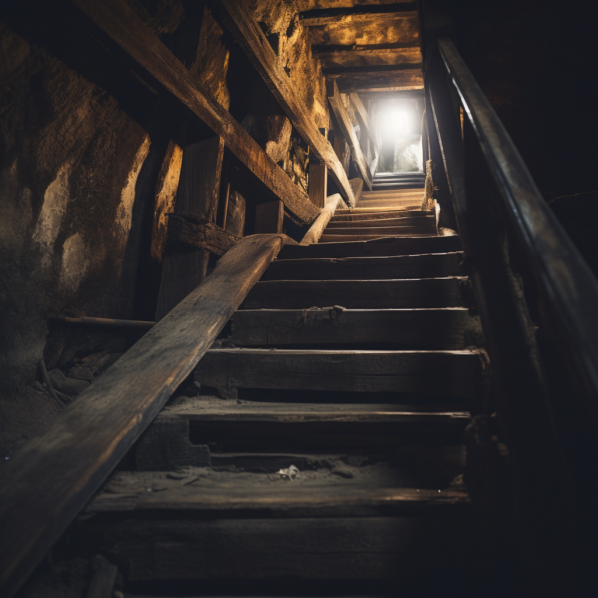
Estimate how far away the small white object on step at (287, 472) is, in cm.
120.6
